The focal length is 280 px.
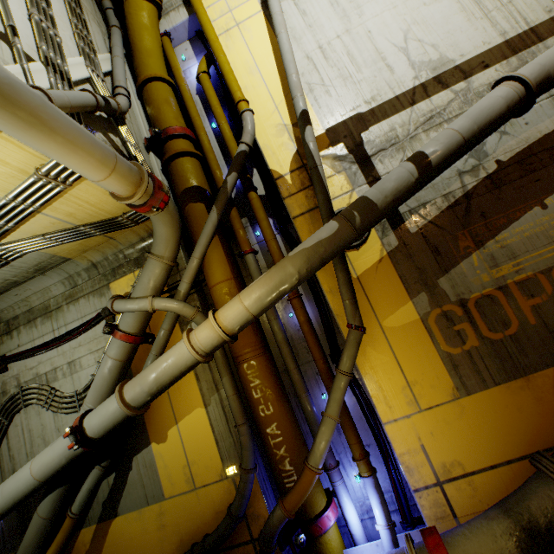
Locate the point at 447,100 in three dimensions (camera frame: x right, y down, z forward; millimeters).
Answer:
(3235, -3334, 5242)

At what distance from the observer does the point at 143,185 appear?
400 centimetres

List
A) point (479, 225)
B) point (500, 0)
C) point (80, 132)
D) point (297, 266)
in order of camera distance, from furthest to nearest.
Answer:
point (500, 0), point (479, 225), point (297, 266), point (80, 132)

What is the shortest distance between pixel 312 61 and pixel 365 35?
3.92 feet

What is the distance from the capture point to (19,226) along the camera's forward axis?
455 centimetres

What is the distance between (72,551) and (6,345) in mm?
4602

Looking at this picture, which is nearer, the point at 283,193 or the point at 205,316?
the point at 205,316

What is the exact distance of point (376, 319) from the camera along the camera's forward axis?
4938mm

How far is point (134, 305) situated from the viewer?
16.2 ft

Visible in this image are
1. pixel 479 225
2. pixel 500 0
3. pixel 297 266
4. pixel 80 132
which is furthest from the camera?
pixel 500 0

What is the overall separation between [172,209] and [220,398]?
3.63 meters

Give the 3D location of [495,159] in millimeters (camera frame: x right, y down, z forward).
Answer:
(3881, -2082, 4918)

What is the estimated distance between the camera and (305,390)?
5078mm

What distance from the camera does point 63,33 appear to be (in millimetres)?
4855

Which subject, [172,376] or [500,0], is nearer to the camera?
[172,376]

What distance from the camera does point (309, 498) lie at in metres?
4.55

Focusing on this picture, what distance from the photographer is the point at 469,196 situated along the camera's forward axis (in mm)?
4914

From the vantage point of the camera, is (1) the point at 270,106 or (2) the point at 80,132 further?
(1) the point at 270,106

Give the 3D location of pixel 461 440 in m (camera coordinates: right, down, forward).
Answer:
(2.94, 2.60, 4.41)

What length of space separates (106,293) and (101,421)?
2807 mm

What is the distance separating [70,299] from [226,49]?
6.85 m

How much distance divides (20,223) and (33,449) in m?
4.96

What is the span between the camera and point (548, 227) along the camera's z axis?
4.59 metres
